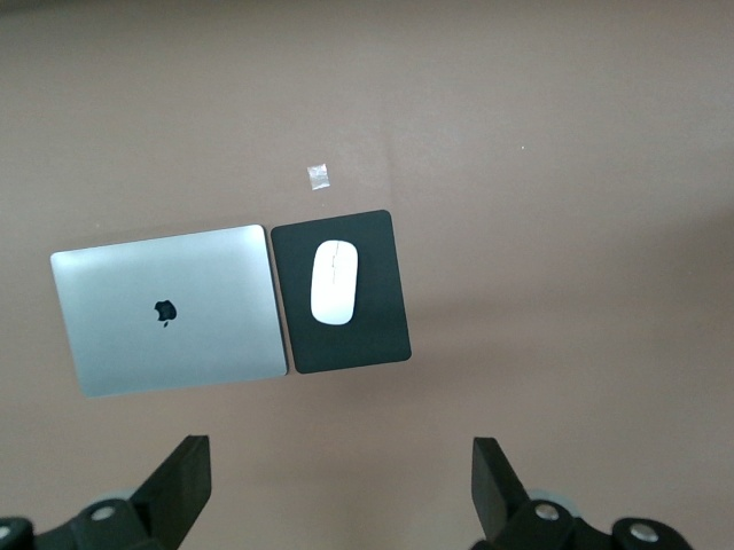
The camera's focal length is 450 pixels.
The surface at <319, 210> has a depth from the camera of fifty-eight centimetres.
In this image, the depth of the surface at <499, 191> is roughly fifty-seven centimetres.
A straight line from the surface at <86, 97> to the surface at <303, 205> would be thirty-two centimetres long.
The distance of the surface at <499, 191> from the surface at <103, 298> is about fifty-five centimetres.
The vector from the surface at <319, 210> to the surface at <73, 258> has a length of thirty-five centimetres.
